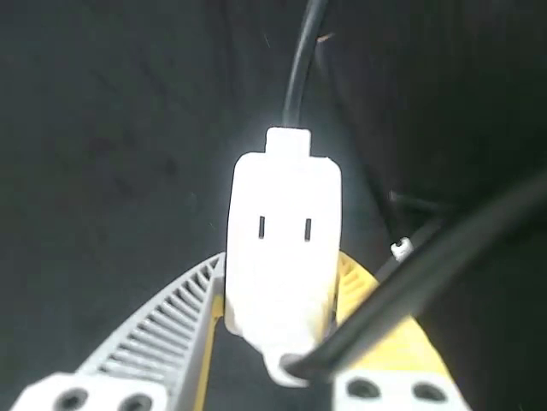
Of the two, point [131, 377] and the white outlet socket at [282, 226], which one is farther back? white outlet socket at [282, 226]
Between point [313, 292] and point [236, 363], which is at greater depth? point [236, 363]
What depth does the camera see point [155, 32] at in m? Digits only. 0.282
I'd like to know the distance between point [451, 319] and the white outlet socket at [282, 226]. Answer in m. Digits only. 0.187
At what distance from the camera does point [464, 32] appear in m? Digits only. 0.245
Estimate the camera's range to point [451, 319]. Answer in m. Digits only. 0.245
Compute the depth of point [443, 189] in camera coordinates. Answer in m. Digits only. 0.247
